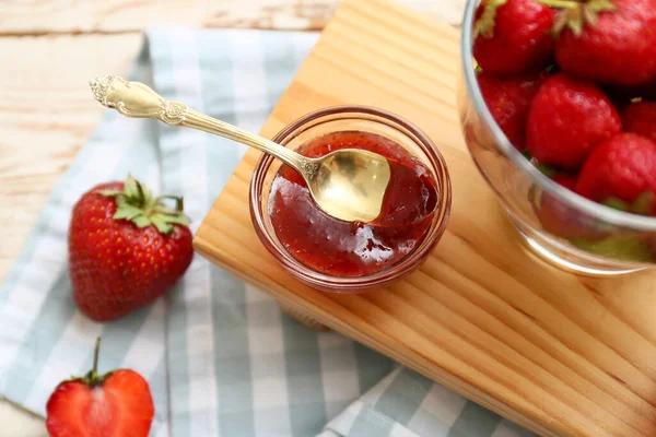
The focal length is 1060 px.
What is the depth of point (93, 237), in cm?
44.6
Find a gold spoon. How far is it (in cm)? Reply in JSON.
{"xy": [321, 176], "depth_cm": 38.8}
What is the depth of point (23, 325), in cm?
47.2
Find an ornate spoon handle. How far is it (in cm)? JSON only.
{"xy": [184, 117], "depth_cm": 38.0}
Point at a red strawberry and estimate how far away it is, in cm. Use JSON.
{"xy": [125, 249], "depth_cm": 44.4}
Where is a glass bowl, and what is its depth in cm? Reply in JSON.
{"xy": [350, 123], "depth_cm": 41.0}
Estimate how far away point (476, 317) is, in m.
0.389
